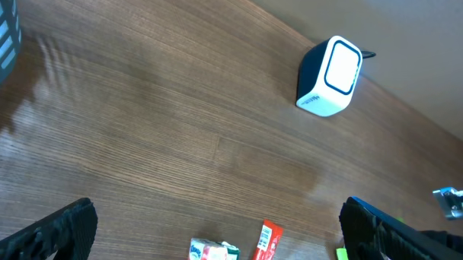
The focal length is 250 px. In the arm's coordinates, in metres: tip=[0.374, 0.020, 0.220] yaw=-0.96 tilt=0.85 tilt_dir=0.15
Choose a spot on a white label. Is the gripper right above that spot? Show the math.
White label: pixel (266, 234)
Spot straight below the gripper: (130, 199)
Gap right in the image ≈ 0.199 m
Gap up in the image ≈ -0.051 m
Image right, in the arm's axes = (cos(yaw), sin(yaw)) = (cos(-0.96), sin(-0.96)) = (0.574, -0.819)
Image up, in the arm's axes = (-sin(yaw), cos(yaw)) = (0.819, 0.574)
Move = gap right · image right + gap up · image up = 0.199 · (0.574, -0.819) + (-0.051) · (0.819, 0.574) = (0.072, -0.192) m
Target = tip + move = (0.374, 0.020) + (0.072, -0.192) = (0.446, -0.172) m
Length of the move = √(0.072² + (-0.192)²) = 0.205 m
Lined up (within 0.02 m)? 0.205 ≥ 0.02, so no
